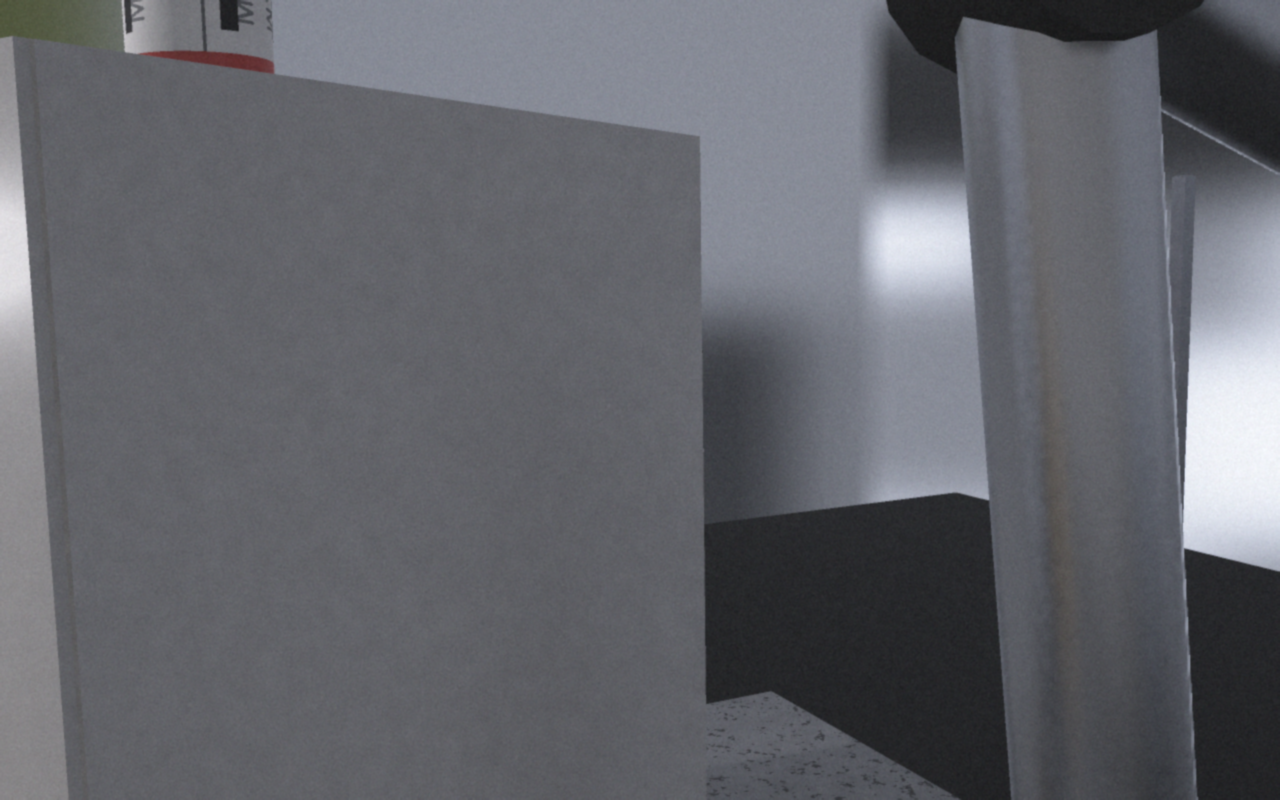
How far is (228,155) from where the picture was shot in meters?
0.533

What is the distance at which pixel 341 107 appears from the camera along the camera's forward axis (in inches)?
23.10

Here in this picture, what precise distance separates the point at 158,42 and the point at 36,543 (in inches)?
9.57

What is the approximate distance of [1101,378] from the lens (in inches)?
18.57

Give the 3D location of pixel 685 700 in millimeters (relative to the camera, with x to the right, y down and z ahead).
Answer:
(33, 220, 898)

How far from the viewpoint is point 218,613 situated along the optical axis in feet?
1.773

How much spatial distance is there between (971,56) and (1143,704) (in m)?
0.266

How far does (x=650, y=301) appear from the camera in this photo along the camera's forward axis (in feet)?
2.724

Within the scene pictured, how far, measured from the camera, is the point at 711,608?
15.211 ft

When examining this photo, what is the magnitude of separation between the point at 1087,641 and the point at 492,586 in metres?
0.338

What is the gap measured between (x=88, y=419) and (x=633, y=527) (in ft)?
1.349

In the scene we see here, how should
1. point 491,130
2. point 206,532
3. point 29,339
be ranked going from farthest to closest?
point 491,130
point 206,532
point 29,339

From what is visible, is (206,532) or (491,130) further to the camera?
(491,130)

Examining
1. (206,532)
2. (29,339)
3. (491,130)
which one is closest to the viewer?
(29,339)

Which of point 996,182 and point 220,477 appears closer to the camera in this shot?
point 996,182

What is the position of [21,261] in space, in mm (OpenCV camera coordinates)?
(-234, -52, 465)

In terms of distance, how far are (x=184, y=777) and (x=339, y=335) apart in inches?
8.27

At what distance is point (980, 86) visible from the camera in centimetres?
48.0

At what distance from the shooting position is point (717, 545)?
221.90 inches

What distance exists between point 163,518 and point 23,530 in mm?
53

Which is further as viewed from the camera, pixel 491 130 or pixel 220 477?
pixel 491 130

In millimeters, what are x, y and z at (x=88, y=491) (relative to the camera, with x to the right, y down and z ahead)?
(-217, 36, 484)

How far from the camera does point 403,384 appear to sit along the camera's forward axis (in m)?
0.632
